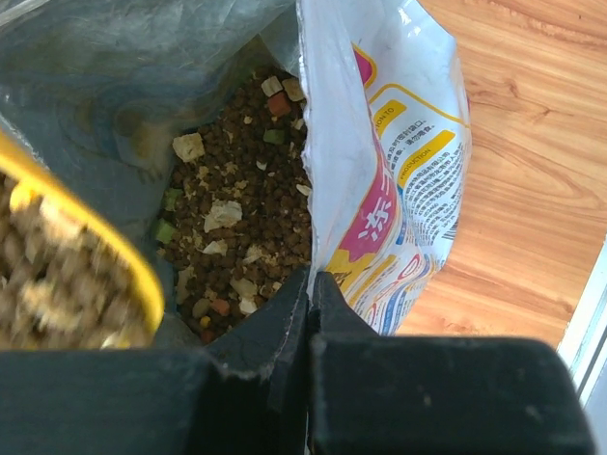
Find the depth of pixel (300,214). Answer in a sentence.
The distance between the lens and pixel (300,214) is 12.4 inches.
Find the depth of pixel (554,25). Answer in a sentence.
The distance between the lens and pixel (554,25) is 14.1 inches.
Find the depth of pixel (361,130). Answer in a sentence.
The distance between the lens and pixel (361,130) is 5.2 inches.
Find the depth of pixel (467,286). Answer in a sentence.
The distance between the lens and pixel (467,286) is 16.1 inches.
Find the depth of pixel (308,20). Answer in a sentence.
The distance between the lens and pixel (308,20) is 4.4 inches.
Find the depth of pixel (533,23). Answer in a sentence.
The distance between the lens and pixel (533,23) is 14.2 inches.
